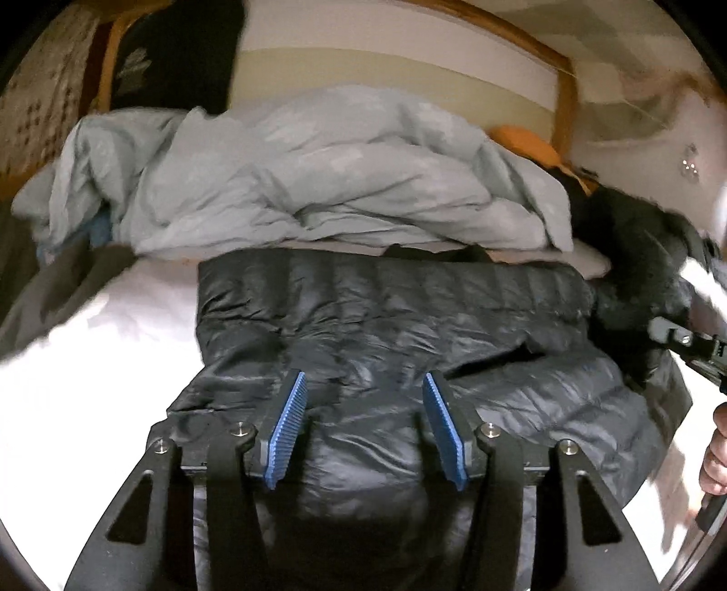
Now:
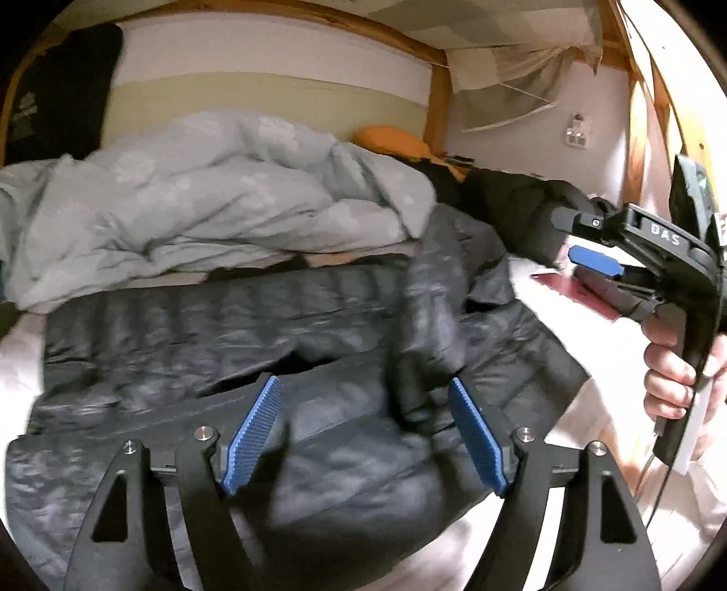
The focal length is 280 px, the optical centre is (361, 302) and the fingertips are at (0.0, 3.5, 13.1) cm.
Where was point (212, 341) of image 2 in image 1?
[430, 321]
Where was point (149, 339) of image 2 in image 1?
[351, 308]
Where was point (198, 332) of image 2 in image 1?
[409, 309]
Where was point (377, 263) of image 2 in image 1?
[554, 270]
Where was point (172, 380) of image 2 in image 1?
[402, 357]
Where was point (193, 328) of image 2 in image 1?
[403, 304]
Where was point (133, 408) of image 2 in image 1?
[364, 385]
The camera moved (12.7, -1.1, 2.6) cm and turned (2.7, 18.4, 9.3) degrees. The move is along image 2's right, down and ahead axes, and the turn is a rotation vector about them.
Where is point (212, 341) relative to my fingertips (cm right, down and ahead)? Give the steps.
In image 1: (430, 321)
Lens distortion: too large to triangulate
Estimated depth: about 25.4 cm
Right of the camera: about -15.1 cm
Down from the camera: about 4.0 cm
From the fingertips = (right, down, depth) - fingertips = (-15.1, 4.0, 25.4) - (0.0, 3.5, 13.1) = (-15.1, 0.5, 12.3) cm
Between the fingers? no
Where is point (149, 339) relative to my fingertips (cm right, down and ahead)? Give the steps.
In image 1: (351, 308)
Lens distortion: too large to triangulate
Estimated depth: about 23.3 cm
Right of the camera: about -22.5 cm
Down from the camera: about 3.9 cm
From the fingertips = (right, down, depth) - fingertips = (-22.5, 3.9, 23.3) - (0.0, 3.5, 13.1) = (-22.5, 0.4, 10.2) cm
Between the fingers? no
